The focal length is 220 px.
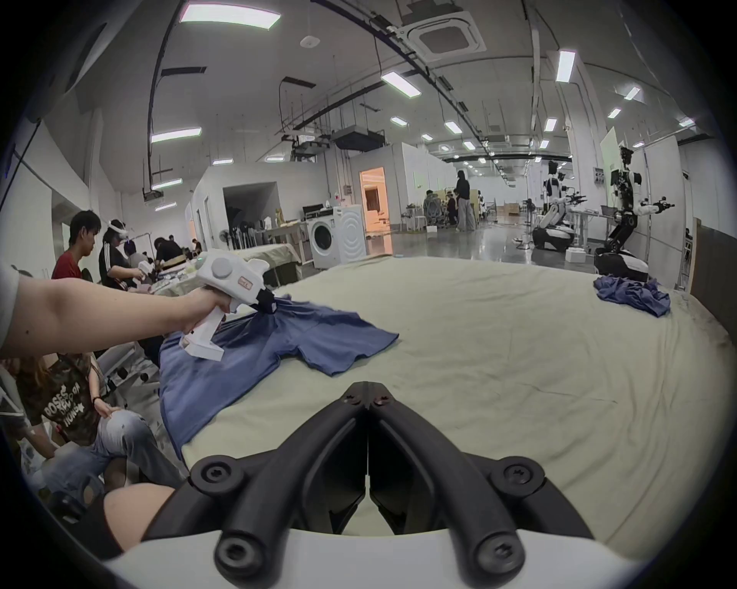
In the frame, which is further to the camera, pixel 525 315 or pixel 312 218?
pixel 312 218

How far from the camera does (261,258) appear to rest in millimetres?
1525

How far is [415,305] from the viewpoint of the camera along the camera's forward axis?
589 mm

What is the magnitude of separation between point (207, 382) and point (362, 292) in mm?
536

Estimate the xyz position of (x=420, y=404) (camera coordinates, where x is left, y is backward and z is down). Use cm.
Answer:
(-7.3, -27.7, 15.4)

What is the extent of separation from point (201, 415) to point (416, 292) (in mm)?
641

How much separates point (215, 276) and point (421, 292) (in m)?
0.565

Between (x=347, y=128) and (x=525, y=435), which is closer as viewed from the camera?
(x=525, y=435)

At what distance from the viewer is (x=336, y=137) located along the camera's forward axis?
5.729 meters

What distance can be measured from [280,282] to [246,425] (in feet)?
5.786

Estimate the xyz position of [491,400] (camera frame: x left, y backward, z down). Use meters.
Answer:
(-0.175, -0.255, 0.150)

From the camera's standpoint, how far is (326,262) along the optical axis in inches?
120.14

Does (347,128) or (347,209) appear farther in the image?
(347,128)

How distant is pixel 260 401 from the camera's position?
30.2 cm

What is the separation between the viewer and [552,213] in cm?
268.0

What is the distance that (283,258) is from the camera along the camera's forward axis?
168.4 cm

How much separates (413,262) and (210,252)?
2.862 ft

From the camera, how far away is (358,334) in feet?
1.512

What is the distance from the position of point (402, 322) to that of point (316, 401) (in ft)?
0.908

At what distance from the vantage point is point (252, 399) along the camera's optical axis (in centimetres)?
30.7

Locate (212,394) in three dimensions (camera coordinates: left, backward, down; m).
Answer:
(0.276, -0.296, 0.176)

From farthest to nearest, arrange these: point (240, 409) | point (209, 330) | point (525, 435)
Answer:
1. point (209, 330)
2. point (240, 409)
3. point (525, 435)

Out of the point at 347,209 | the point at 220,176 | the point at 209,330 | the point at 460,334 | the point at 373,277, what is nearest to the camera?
the point at 209,330
